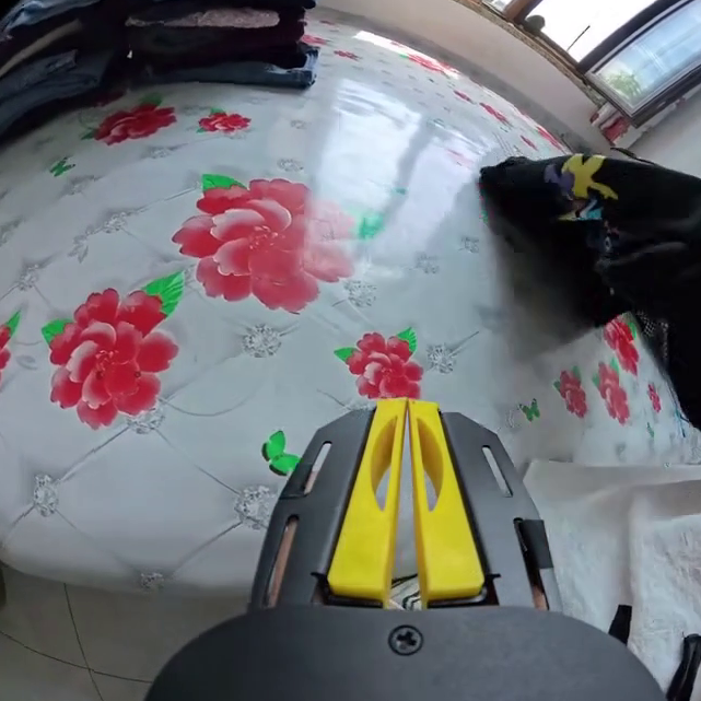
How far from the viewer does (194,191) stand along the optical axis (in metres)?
0.34

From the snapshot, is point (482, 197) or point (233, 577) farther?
point (482, 197)

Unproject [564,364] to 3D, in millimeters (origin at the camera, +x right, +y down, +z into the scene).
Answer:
(351, 13, 427)

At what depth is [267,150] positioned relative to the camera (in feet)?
1.35

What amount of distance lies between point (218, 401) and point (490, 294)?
0.38 meters

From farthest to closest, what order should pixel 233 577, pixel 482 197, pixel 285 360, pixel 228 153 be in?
pixel 482 197, pixel 228 153, pixel 285 360, pixel 233 577

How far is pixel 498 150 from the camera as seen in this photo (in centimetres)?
75.2

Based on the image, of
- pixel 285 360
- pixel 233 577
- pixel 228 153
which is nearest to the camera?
pixel 233 577

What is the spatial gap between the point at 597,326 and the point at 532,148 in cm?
88.0

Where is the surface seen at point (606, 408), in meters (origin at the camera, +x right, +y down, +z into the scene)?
(0.469, 0.092, 0.430)

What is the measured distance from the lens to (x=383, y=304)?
13.64 inches

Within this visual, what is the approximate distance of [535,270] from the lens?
51.1 cm

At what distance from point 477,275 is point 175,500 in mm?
460

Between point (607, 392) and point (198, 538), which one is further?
point (607, 392)

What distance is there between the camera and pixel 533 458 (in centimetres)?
32.2

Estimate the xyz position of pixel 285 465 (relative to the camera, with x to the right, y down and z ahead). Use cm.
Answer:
(-5.5, 9.1, 24.0)

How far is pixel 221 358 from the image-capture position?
267 millimetres

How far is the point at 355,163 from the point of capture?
457 mm

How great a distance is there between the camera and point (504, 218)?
1.810 ft

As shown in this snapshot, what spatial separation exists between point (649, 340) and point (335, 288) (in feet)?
3.14

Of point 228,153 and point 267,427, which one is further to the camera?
point 228,153

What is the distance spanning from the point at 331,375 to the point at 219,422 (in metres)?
0.11

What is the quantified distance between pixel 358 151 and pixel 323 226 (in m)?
0.22
